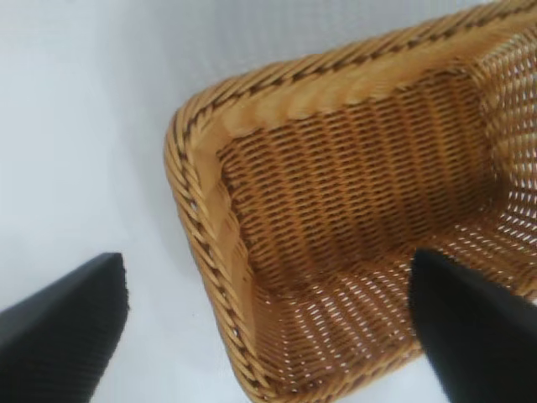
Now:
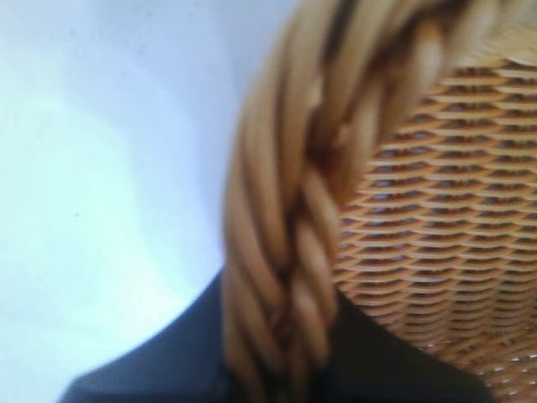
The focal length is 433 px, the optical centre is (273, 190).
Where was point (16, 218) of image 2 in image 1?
[94, 247]
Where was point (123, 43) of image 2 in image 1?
[133, 153]
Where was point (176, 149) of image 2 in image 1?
[165, 196]
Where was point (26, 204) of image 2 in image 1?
[98, 239]
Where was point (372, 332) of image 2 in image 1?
on the gripper
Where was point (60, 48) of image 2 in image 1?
[107, 161]
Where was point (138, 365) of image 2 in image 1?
on the gripper
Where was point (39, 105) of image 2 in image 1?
[100, 188]
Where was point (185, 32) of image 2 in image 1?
[158, 142]
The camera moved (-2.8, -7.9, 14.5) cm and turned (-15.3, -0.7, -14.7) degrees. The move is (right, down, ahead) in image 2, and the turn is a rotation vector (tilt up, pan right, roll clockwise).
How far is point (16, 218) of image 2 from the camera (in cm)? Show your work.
Same point in image 1: (94, 247)
Lens distortion: small
With the camera's turn undone = (94, 247) rotated by (15.3, 0.7, 14.7) degrees = (104, 85)
Shift in y = 85 − 218 = -133 px
Pixels from centre = 85 − 190 = -105 px
Depth = (focal length × move down − pixels from centre × move ahead) / shift = (433 × (-7.9) − (-105) × 14.5) / (-133) = (-3420.7 − (-1522.5)) / (-133) = -1898.2 / (-133) = 14.3 cm
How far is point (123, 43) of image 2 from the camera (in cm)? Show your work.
Same point in image 1: (133, 153)
Lens distortion: small
With the camera's turn undone = (133, 153) rotated by (15.3, 0.7, 14.7) degrees = (159, -5)
Shift in y = -5 − 43 = -48 px
Pixels from centre = -5 − 190 = -195 px
Depth = (focal length × move down − pixels from centre × move ahead) / shift = (433 × (-7.9) − (-195) × 14.5) / (-48) = (-3420.7 − (-2827.5)) / (-48) = -593.2 / (-48) = 12.4 cm
